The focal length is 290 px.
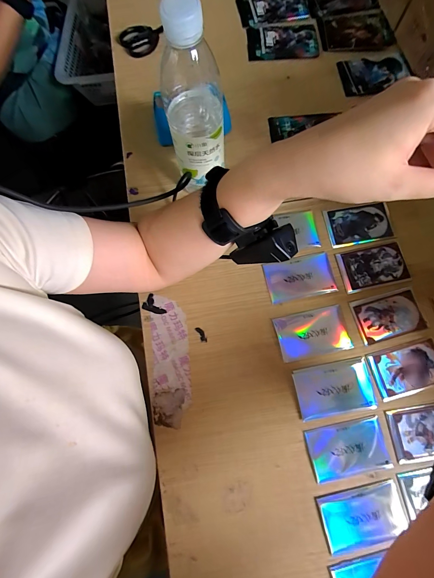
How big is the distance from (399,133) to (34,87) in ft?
2.744

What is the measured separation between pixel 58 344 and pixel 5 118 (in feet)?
2.504

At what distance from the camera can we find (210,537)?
0.335 metres

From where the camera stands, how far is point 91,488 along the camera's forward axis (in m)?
0.221

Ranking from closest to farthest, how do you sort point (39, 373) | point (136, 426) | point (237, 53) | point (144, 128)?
point (39, 373) → point (136, 426) → point (144, 128) → point (237, 53)

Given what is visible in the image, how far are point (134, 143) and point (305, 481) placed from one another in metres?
0.536

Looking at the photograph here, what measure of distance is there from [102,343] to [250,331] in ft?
0.617

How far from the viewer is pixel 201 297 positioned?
398 millimetres

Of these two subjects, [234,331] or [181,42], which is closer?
[181,42]

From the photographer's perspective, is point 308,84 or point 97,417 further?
point 308,84

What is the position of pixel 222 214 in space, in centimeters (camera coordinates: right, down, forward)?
(0.4, -6.5, 24.7)

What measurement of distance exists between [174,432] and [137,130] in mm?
452

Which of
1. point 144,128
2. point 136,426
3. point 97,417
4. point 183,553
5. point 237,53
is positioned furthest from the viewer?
point 237,53

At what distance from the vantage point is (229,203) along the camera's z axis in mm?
239

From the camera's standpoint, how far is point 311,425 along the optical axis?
35.8 centimetres

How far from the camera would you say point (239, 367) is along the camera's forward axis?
0.376m

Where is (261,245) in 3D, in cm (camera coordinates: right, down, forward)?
(4.3, -4.2, 27.3)

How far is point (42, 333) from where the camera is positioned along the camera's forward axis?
0.777ft

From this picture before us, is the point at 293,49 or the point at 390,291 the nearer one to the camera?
the point at 390,291

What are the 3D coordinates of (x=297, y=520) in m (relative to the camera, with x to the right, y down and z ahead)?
(0.095, 0.274, 0.338)

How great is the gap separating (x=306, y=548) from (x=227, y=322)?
0.908 ft

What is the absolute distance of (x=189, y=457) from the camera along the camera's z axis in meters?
0.355

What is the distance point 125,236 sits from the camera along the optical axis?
0.316m
